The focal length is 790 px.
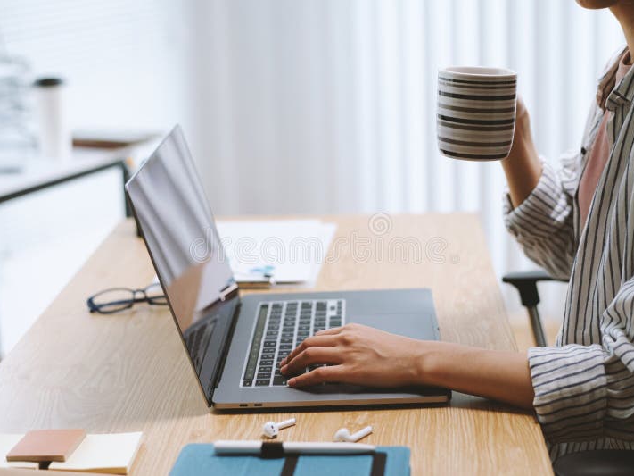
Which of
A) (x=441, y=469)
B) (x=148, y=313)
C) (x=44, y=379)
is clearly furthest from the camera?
(x=148, y=313)

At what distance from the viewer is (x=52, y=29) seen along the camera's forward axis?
2620mm

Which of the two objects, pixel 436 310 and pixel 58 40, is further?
pixel 58 40

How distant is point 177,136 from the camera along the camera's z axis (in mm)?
1159

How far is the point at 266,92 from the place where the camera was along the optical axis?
2.50 m

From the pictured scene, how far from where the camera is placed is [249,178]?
258 centimetres

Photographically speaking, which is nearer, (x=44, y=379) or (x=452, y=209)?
(x=44, y=379)

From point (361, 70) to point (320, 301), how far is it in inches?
55.4

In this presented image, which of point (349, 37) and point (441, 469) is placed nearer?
point (441, 469)

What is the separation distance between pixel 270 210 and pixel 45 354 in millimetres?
1574

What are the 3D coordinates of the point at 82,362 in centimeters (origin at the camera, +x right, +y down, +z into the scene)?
(-30, 16, 103)

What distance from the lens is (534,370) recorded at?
0.85 m

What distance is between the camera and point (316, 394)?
2.89 ft

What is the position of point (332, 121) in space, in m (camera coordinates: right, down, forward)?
(0.05, -0.36, 2.49)

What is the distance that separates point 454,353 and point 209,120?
1.81 meters

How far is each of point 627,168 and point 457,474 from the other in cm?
41

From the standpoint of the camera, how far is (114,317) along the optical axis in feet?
3.88

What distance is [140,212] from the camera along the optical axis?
2.79 feet

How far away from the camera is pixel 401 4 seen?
7.74ft

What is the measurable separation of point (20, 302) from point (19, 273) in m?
0.10

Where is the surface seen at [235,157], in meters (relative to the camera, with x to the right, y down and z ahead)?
(-0.26, -0.26, 2.57)

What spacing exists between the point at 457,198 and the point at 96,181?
127 cm

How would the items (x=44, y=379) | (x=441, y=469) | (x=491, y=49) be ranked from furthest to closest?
(x=491, y=49) → (x=44, y=379) → (x=441, y=469)
